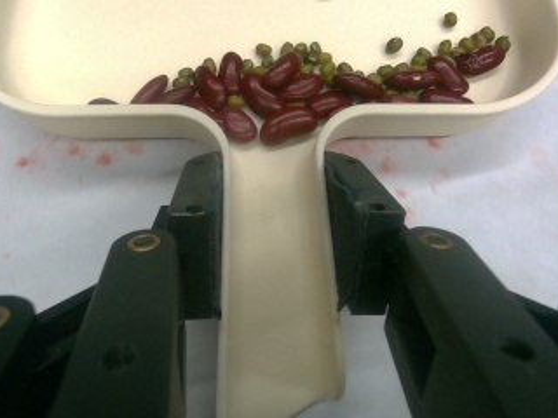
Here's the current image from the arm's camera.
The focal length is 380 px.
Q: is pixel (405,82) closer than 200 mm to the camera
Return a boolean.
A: True
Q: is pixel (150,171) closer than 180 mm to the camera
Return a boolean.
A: True
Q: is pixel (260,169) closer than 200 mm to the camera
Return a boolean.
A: True
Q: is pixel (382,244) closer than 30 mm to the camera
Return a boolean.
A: False
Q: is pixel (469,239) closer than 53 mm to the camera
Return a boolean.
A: False
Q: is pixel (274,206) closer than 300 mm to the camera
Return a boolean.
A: True
